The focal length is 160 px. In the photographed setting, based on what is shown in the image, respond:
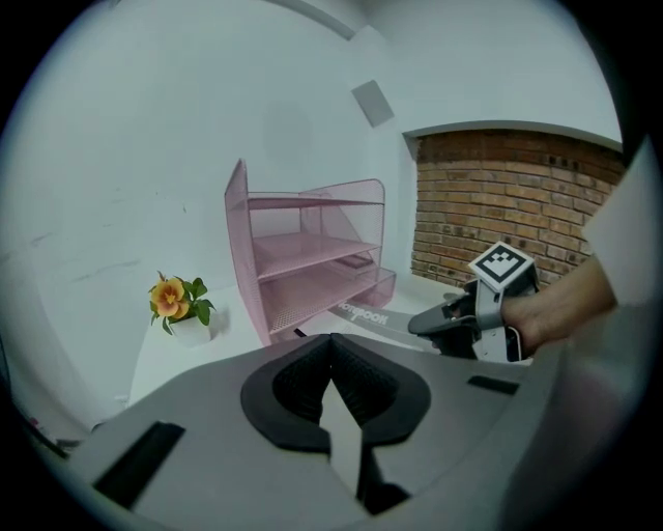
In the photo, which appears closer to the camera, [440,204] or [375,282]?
[375,282]

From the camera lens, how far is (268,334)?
169 millimetres

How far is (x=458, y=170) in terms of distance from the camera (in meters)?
0.578

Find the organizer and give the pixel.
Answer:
(312, 254)

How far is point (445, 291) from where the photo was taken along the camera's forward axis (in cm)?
40.4

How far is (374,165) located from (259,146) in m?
0.584

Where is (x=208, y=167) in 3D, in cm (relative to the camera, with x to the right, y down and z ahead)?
(-33.0, -26.1, 32.3)

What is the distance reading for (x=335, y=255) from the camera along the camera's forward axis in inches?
8.70

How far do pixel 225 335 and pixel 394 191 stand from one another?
83.7cm

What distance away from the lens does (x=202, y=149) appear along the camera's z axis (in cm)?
29.6

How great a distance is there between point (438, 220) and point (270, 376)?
94.0 centimetres

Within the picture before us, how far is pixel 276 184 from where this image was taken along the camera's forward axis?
463 mm

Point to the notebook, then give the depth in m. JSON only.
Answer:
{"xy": [363, 314], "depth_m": 0.294}

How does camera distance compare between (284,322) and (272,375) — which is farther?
(284,322)

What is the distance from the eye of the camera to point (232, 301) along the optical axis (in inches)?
14.33

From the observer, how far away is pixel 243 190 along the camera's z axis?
0.427 ft

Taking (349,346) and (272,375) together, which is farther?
(349,346)

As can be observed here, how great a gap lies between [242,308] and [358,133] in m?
0.870

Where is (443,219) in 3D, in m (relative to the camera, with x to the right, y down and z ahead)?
(0.599, -0.228, 0.696)
